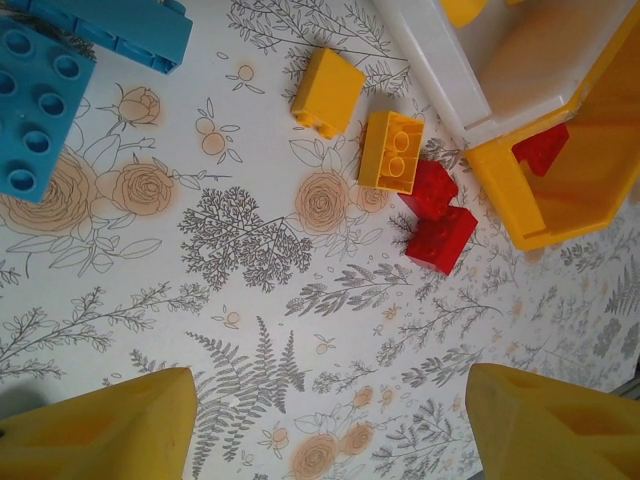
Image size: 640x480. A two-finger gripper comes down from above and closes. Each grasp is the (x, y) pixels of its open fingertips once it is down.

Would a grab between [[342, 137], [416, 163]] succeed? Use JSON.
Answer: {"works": true}

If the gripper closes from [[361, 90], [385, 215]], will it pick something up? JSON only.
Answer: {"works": true}

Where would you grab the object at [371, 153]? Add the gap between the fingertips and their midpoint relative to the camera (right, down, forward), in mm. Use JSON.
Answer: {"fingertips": [[341, 132], [418, 165]], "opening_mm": 70, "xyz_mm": [40, -61, 261]}

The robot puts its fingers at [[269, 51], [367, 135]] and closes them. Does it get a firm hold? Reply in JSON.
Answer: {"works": false, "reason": "blocked"}

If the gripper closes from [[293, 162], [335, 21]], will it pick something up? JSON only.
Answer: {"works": true}

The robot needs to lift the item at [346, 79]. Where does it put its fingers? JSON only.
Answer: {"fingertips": [[290, 72], [355, 112]]}

